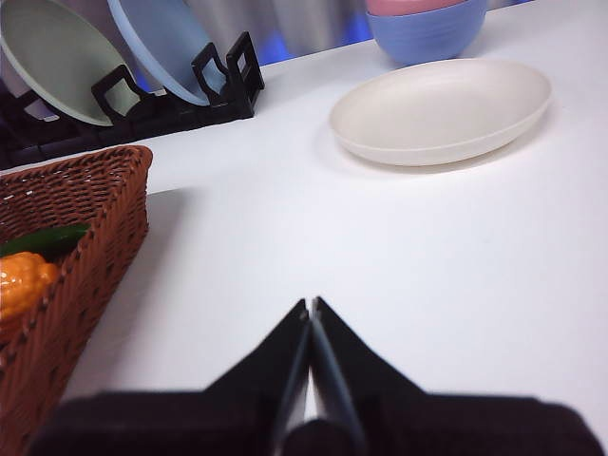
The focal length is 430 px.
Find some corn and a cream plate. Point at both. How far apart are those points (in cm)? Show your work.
Corn: at (21, 277), depth ~ 26.5 cm
Cream plate: at (442, 108), depth ~ 44.1 cm
Offset across the image ~ 34.8 cm
Depth offset = 44.1 - 26.5 = 17.6 cm
Distance = sqrt(offset across the image**2 + depth offset**2) = sqrt(34.8**2 + 17.6**2) = 39.0 cm
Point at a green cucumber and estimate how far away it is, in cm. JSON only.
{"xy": [47, 238], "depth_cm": 34.1}
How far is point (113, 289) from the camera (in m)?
0.323
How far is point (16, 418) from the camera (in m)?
0.207
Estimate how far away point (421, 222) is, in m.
0.311
